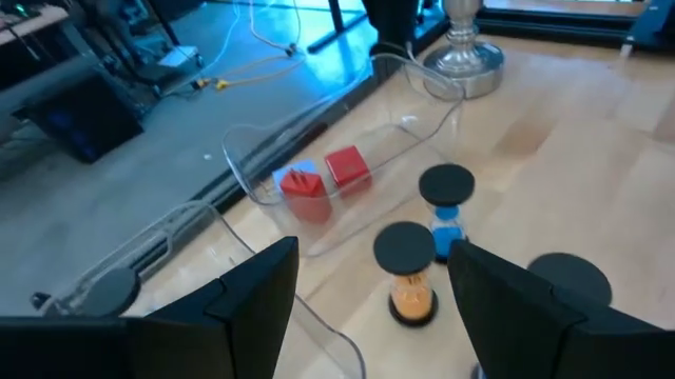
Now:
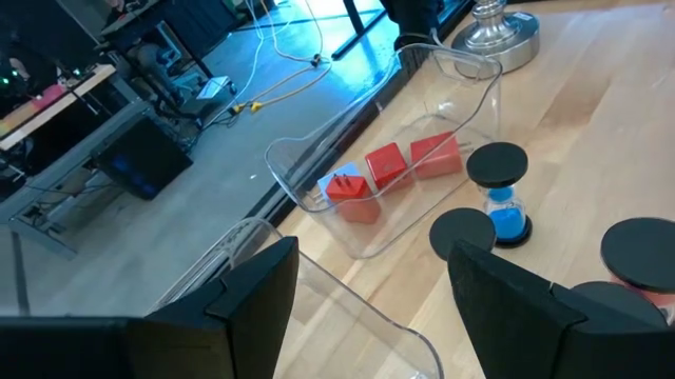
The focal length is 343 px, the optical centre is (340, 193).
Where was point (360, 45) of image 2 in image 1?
[337, 43]
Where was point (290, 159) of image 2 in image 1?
[248, 146]
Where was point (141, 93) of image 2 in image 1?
[95, 46]
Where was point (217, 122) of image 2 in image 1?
[177, 94]
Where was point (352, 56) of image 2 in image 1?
[328, 52]
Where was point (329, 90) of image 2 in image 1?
[300, 81]
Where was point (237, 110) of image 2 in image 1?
[201, 84]
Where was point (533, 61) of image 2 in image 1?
[494, 92]
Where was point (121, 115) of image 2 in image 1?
[68, 66]
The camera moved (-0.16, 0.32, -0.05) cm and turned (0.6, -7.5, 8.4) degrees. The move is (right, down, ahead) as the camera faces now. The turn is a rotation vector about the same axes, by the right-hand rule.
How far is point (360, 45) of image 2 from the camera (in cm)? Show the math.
Match in image 1: (337, 43)
Lens distortion: small
Without the rotation = (337, 43) rotated by (-0.6, 7.5, -8.4) degrees = (360, 46)
Disparity in y = 46 - 45 = 1 px, too small to triangulate
Depth by eye ~ 291.4 cm
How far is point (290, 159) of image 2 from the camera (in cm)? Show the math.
Match in image 1: (248, 146)
Lens distortion: small
Without the rotation = (248, 146) rotated by (-0.6, 7.5, -8.4) degrees = (289, 161)
Disparity in y = 161 - 159 = 2 px, too small to triangulate
Depth by eye ~ 47.4 cm
